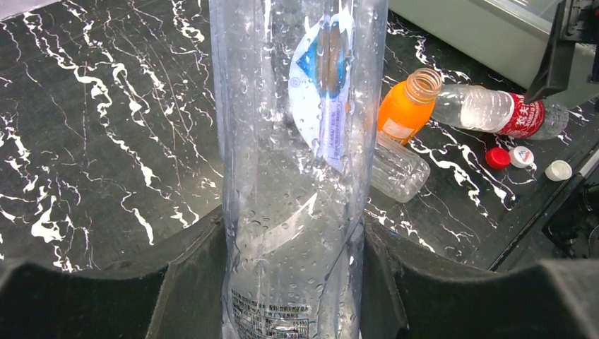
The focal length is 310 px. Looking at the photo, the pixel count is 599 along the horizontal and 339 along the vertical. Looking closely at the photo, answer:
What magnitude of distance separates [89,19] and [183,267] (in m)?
0.57

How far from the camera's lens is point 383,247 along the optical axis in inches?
3.51

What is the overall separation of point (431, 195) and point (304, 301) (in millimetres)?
370

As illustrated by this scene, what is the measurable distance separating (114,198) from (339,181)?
361 millimetres

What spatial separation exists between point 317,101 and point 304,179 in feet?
0.08

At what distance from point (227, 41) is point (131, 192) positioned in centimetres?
34.8

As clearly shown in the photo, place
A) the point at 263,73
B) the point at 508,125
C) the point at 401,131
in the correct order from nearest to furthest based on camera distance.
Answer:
the point at 263,73, the point at 401,131, the point at 508,125

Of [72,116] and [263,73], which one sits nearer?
[263,73]

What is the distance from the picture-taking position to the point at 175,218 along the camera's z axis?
37.4cm

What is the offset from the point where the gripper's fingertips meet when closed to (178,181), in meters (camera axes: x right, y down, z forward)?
(-0.146, -0.006, 0.243)

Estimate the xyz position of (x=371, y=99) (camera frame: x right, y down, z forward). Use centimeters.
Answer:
(2.6, -2.4, 10.2)

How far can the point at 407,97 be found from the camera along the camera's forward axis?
367 mm

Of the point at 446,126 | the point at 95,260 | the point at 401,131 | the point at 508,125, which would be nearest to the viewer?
the point at 95,260

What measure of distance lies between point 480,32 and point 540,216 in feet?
0.98

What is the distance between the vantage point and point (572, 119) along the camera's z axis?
0.51 m

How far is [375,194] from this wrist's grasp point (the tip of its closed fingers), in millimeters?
291

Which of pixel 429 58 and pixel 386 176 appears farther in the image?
pixel 429 58

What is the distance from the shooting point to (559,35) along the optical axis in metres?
0.33

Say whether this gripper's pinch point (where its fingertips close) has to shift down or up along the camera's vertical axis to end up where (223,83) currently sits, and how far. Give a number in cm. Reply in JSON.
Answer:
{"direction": "up", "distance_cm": 4.6}

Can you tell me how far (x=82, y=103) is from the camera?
0.42m

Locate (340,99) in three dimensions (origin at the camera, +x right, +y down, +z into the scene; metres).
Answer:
(0.015, -0.023, 0.096)

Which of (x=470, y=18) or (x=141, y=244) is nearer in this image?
(x=141, y=244)

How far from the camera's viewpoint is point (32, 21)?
18.52 inches

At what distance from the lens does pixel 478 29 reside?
484 mm

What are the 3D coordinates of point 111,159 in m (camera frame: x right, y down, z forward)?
(-0.237, -0.016, 0.394)

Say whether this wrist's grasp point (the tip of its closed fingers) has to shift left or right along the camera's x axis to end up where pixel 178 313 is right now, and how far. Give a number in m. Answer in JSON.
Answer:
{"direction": "left", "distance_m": 0.027}

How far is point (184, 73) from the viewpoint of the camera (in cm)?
46.1
